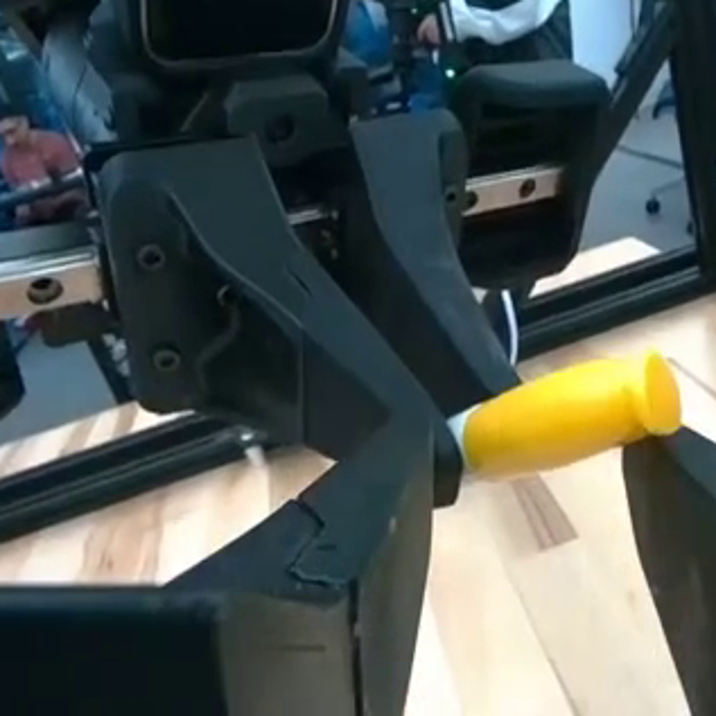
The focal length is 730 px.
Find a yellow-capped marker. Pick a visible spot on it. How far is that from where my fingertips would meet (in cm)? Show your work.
Where the fingertips would meet: pixel (535, 444), depth ≈ 11.0 cm
Yellow-capped marker: pixel (601, 403), depth ≈ 8.7 cm
Ahead = object depth − fingertip depth = 8.7 − 11.0 = -2.3 cm
Right of the fingertips ≈ 0.6 cm
Down from the fingertips ≈ -0.9 cm
Straight-line distance = √(ahead² + right² + down²) = √((-2.3)² + 0.6² + (-0.9)²) = 2.5 cm
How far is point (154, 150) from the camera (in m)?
0.139
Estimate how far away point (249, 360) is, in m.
0.143
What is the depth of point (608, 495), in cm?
42.2
